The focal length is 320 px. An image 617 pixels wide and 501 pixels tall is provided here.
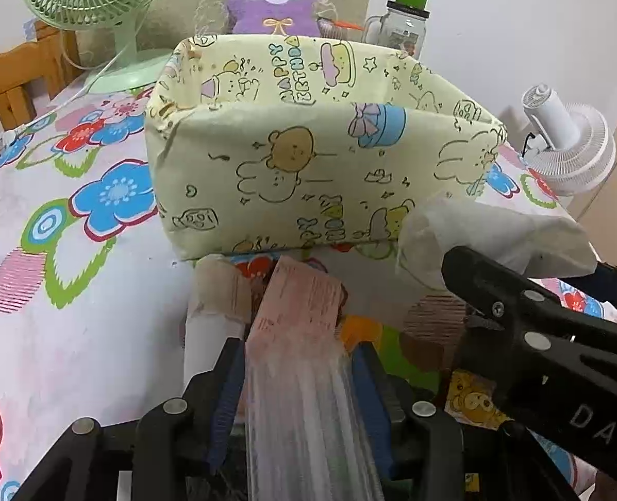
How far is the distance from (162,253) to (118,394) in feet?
0.301

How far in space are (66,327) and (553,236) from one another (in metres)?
0.253

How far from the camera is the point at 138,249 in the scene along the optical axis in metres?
0.184

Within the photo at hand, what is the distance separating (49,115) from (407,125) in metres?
0.464

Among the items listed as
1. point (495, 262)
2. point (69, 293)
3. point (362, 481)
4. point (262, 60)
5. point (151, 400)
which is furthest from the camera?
point (262, 60)

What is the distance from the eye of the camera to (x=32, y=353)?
0.124 meters

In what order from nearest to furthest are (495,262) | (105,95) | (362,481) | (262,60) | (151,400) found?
1. (362,481)
2. (495,262)
3. (151,400)
4. (262,60)
5. (105,95)

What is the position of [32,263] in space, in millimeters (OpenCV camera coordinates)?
(-196, 6, 162)

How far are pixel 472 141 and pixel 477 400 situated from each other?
0.440ft

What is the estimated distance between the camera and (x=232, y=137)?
0.390 feet

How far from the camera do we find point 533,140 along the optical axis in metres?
0.593

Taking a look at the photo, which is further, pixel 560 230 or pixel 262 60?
pixel 262 60

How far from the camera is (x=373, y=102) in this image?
0.900 feet

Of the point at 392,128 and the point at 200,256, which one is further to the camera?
the point at 200,256

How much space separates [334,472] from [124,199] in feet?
0.745

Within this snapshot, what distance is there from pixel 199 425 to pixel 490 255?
117mm

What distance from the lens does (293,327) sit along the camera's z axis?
147mm

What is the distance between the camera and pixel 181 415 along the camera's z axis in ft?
0.214

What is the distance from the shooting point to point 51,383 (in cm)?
11.8

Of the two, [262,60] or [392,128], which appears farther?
[262,60]

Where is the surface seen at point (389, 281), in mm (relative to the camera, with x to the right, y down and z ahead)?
(51, 19, 194)

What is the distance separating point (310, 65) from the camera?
0.239 meters

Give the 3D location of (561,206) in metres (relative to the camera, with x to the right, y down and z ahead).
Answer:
(0.327, -0.061, 0.311)
